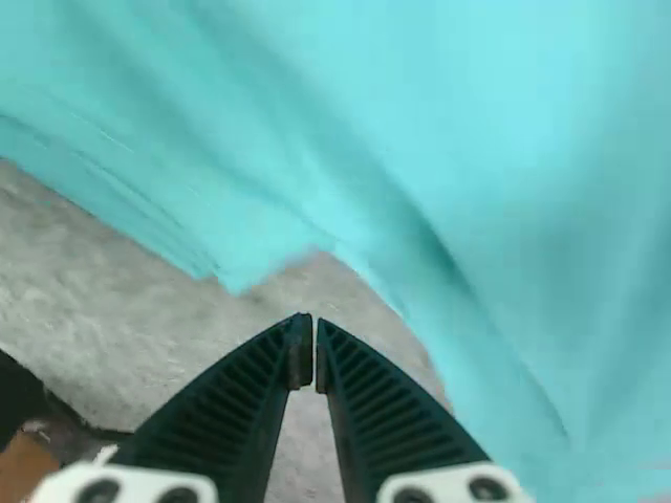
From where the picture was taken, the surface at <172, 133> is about 152 millimeters away.
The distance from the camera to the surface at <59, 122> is 151 millimeters.
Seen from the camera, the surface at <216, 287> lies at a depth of 185 millimeters.
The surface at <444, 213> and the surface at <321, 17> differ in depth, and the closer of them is the surface at <321, 17>.
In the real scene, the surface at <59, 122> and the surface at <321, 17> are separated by 91 millimeters, point to point.
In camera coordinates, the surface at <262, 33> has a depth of 130 millimeters.
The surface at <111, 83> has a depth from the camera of 144 millimeters.
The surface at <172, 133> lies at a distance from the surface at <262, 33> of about 45 millimeters.
